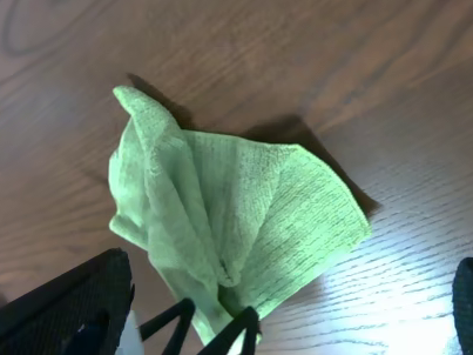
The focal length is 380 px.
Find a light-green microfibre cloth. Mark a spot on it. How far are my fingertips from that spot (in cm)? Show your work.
Where the fingertips would meet: pixel (290, 284), depth ≈ 9.5 cm
Light-green microfibre cloth: pixel (241, 214), depth ≈ 30.9 cm
Forward = object depth - fingertip depth = 30.9 - 9.5 = 21.4 cm
Right of the fingertips ≈ -4.0 cm
Down from the fingertips ≈ 2.2 cm
Total distance = sqrt(forward^2 + right^2 + down^2) = sqrt(21.4^2 + (-4.0)^2 + 2.2^2) = 21.9 cm
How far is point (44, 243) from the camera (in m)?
0.469
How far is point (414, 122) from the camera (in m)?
0.265
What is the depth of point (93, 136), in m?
0.397
